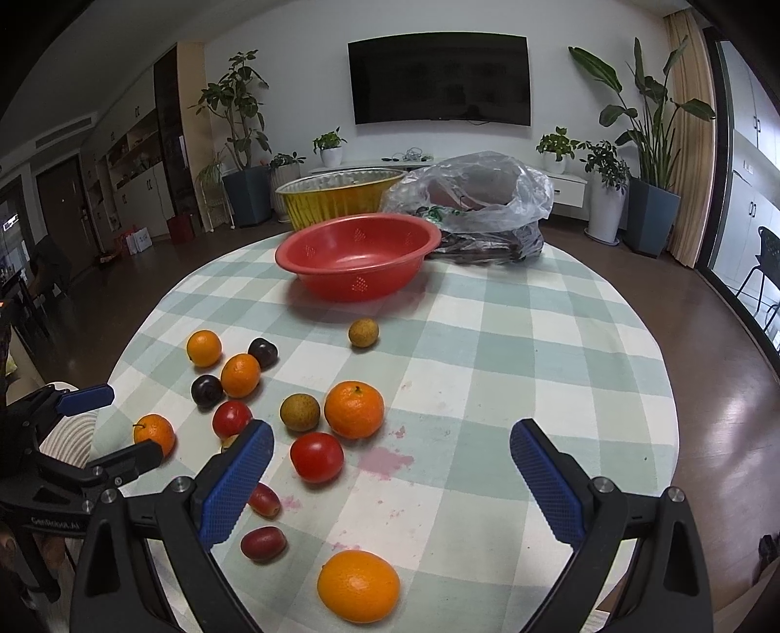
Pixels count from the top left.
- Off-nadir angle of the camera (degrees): 56
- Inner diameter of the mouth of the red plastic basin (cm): 18.0
